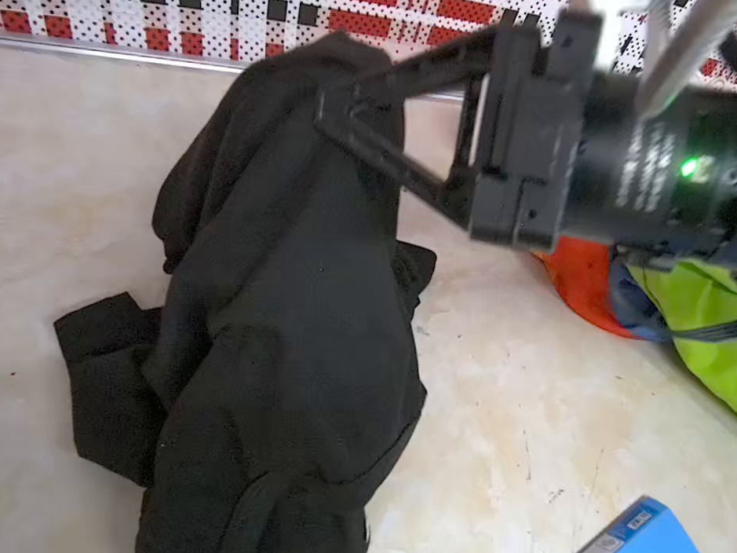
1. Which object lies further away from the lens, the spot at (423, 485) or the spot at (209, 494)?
the spot at (423, 485)
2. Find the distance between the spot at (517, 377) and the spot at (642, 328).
14.0 cm
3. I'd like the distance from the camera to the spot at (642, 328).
45.0 cm
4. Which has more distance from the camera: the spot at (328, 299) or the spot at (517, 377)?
the spot at (517, 377)
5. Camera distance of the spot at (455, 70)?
18.5 cm
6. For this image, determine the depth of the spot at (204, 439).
24.8 cm
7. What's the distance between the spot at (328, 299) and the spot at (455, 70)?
9.9 cm
